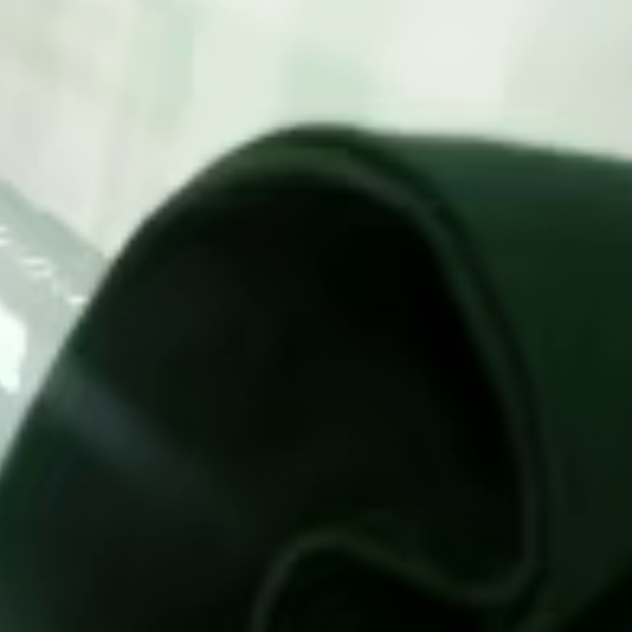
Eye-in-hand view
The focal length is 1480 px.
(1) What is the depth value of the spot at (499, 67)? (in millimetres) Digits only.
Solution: 314
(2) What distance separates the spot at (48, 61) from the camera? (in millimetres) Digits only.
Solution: 480
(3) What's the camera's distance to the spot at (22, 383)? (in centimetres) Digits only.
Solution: 50
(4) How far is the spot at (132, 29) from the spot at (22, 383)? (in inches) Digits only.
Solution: 5
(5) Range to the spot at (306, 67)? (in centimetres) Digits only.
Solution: 37
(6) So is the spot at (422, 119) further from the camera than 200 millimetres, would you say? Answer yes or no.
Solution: Yes
